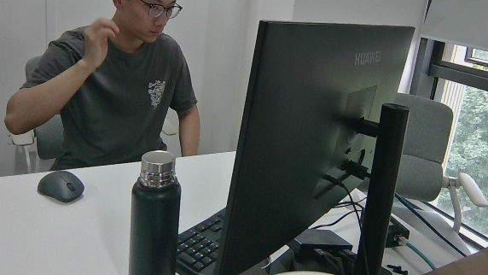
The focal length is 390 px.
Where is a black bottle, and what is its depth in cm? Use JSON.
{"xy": [156, 190], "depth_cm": 55.7}
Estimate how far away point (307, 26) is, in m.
0.442
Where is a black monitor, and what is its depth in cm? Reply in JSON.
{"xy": [321, 77], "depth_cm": 49.9}
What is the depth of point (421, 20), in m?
2.301
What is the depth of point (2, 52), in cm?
184.3
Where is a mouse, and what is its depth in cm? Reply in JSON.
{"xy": [61, 185], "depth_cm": 83.6}
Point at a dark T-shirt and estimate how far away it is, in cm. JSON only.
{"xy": [114, 115], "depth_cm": 121.0}
